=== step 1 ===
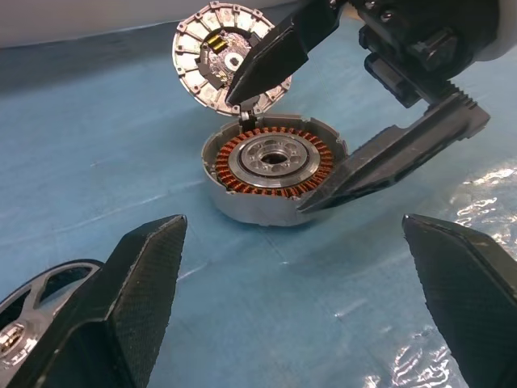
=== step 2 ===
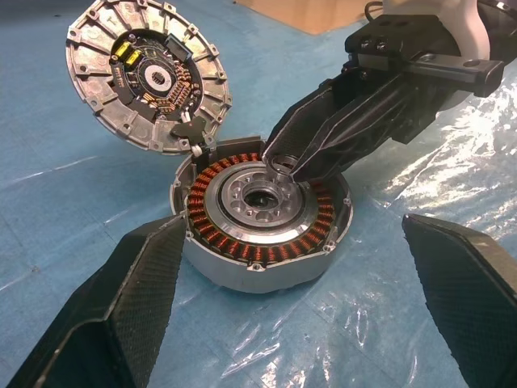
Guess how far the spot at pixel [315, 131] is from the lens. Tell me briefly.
17.1 centimeters, roughly.
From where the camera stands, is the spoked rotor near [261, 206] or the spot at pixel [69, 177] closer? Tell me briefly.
Going with the spoked rotor near [261, 206].
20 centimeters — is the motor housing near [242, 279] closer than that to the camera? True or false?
true
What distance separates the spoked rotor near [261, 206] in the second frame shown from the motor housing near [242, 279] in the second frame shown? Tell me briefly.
Around 4.0 centimeters.
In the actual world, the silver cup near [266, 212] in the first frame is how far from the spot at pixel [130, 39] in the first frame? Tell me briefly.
Just about 42.7 centimeters.
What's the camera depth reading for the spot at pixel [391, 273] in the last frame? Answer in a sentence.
It's 17.3 centimeters away.
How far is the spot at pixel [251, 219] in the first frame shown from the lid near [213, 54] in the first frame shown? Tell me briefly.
About 13.1 centimeters apart.
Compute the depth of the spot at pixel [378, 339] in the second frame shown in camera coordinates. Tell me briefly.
Somewhere near 14.8 centimeters.
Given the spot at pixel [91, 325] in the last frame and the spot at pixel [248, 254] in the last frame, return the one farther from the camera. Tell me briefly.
the spot at pixel [248, 254] in the last frame
